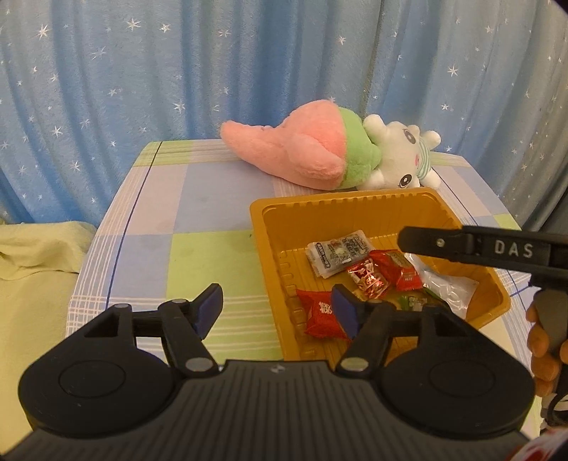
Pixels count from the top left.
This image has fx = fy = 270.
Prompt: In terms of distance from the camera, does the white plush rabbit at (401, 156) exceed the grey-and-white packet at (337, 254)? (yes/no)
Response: Yes

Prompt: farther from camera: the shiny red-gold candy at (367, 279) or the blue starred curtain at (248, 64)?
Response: The blue starred curtain

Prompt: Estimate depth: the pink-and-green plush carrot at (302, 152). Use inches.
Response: 13 inches

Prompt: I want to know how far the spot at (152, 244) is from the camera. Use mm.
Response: 325 millimetres

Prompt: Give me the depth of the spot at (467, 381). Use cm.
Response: 4 centimetres

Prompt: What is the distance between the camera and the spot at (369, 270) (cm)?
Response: 29 centimetres

